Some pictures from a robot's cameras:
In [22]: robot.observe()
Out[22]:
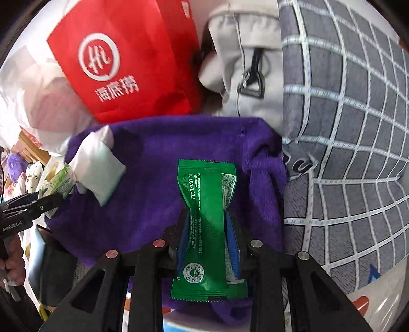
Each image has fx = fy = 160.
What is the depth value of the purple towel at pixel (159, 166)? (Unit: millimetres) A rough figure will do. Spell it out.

two hundred four millimetres

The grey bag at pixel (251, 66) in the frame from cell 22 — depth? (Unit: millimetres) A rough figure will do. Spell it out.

one hundred forty-seven millimetres

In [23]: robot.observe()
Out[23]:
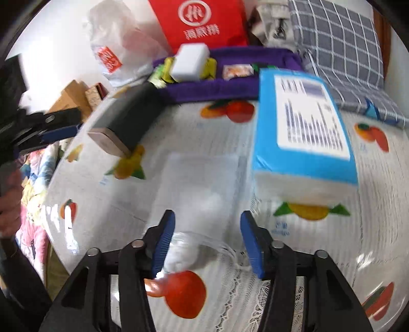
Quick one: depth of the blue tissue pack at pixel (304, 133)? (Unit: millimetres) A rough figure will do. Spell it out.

one hundred four millimetres

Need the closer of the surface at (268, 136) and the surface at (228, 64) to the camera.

the surface at (268, 136)

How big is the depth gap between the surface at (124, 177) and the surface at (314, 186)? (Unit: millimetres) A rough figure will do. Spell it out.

one hundred eleven millimetres

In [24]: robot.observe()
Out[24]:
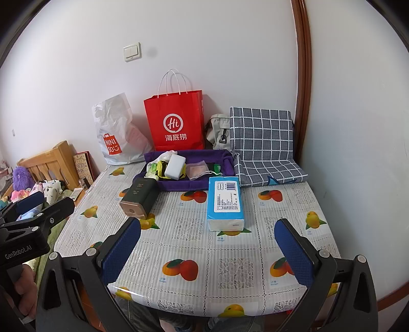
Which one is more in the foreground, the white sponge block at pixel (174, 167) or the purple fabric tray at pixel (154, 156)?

the white sponge block

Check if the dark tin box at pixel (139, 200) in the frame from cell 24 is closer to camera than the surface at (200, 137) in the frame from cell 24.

yes

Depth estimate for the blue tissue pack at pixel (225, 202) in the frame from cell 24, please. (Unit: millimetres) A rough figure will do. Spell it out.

three hundred ninety-four millimetres

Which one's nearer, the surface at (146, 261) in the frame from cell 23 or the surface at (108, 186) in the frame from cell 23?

the surface at (146, 261) in the frame from cell 23

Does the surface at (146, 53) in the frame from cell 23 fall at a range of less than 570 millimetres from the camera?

yes

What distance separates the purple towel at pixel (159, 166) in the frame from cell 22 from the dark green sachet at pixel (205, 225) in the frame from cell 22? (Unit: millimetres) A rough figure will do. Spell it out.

one hundred twenty-three millimetres

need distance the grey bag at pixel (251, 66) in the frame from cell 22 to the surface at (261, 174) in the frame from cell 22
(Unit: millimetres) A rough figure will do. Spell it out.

one hundred twenty-five millimetres

